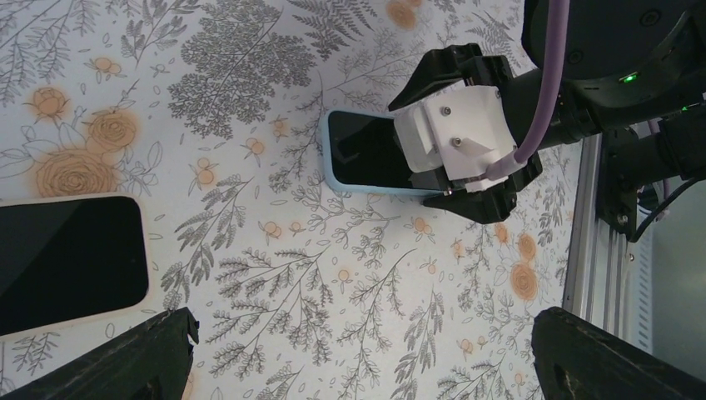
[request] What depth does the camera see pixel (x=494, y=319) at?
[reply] 34.9 cm
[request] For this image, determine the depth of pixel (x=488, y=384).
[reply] 32.3 cm
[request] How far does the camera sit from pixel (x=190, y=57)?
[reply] 28.7 cm
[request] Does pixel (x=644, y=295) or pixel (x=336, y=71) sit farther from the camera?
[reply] pixel (x=644, y=295)
